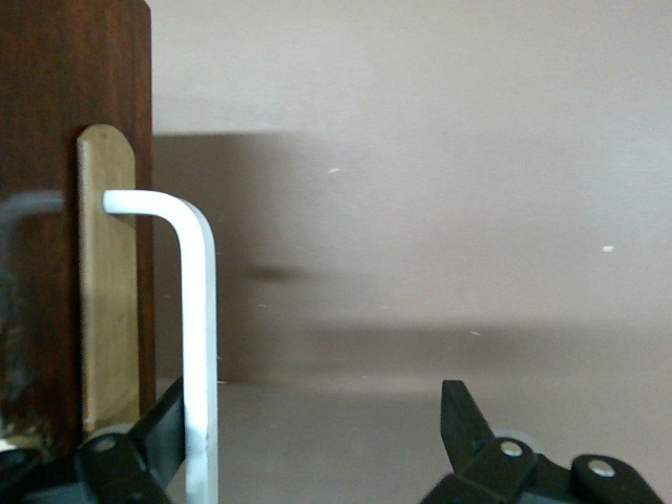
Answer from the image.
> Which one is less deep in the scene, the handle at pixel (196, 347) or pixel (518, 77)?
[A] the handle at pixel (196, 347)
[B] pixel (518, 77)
[A] the handle at pixel (196, 347)
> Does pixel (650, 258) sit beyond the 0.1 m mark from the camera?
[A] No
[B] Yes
[B] Yes
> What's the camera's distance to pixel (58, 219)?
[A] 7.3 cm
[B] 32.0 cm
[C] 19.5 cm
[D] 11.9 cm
[D] 11.9 cm
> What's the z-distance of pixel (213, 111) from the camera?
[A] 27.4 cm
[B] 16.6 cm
[A] 27.4 cm
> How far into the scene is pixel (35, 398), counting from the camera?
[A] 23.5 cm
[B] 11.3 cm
[B] 11.3 cm
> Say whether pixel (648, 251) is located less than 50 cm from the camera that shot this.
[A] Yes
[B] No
[A] Yes
